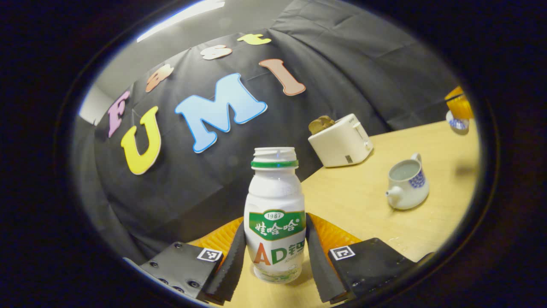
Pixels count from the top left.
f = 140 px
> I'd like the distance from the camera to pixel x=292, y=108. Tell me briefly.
Pixel x=292, y=108 is at a depth of 58.3 centimeters.
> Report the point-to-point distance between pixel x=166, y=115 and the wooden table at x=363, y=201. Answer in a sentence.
distance from pixel x=166, y=115 to the wooden table at x=363, y=201 is roughly 84.1 centimeters
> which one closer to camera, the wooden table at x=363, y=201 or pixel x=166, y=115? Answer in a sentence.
Between the wooden table at x=363, y=201 and pixel x=166, y=115, the one closer to the camera is the wooden table at x=363, y=201.
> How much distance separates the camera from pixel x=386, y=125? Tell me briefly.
Pixel x=386, y=125 is at a depth of 53.8 centimeters.
